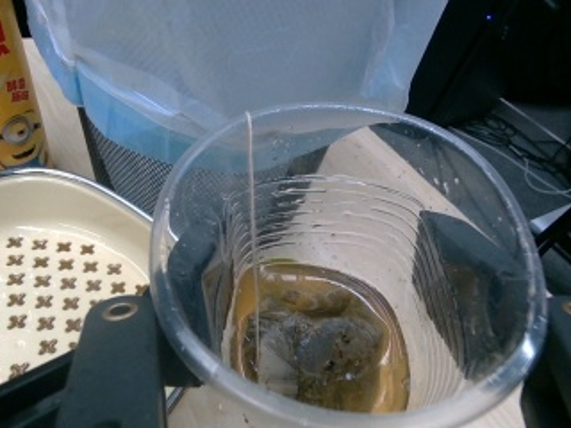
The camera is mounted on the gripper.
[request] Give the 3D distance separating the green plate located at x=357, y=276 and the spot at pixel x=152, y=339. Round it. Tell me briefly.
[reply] I can't find the green plate in this picture.
[request] which is nearer, the spot at pixel x=452, y=79 or the spot at pixel x=97, y=204
Tell me briefly.
[reply] It's the spot at pixel x=97, y=204.
[request] Which is closer: the spot at pixel x=504, y=79, the strainer located at x=9, y=268? Tell me briefly.
[reply] The closer one is the strainer located at x=9, y=268.
[request] what is distance of the spot at pixel x=329, y=79 to the camera
Round it. Tell me briefly.
[reply] Its depth is about 19 cm.
